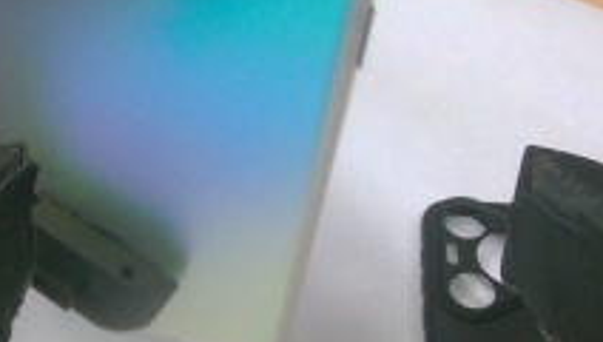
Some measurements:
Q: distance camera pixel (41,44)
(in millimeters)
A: ~116mm
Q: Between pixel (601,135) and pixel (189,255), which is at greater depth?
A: Pixel (601,135)
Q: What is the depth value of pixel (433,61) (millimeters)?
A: ~394mm
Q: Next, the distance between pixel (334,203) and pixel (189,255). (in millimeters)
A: ~184mm
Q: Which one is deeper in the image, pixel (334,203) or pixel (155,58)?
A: Pixel (334,203)
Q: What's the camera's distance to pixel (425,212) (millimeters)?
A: ~299mm
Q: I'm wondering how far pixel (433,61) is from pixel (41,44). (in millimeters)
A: ~310mm
